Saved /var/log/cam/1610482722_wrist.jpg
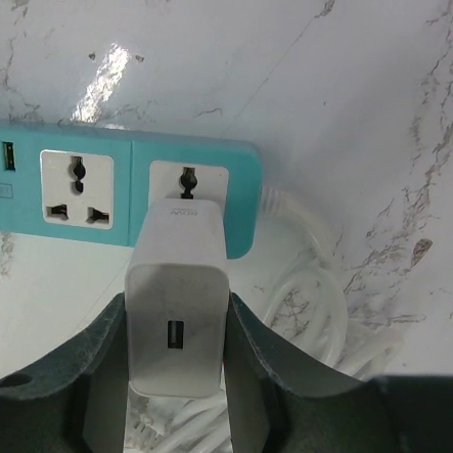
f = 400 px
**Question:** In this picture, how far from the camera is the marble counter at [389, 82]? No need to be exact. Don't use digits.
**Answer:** seventeen centimetres

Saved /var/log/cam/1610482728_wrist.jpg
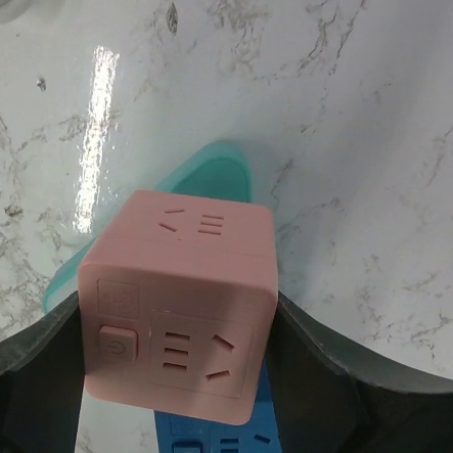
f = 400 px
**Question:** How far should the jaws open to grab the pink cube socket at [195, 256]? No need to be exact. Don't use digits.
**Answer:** six centimetres

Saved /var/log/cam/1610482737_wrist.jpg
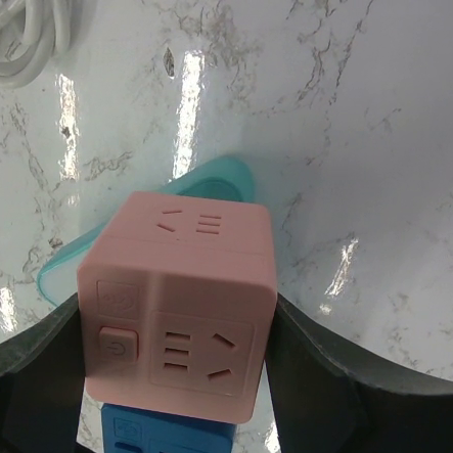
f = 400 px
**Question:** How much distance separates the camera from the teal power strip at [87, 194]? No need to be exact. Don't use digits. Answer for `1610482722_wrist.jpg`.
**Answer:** eighteen centimetres

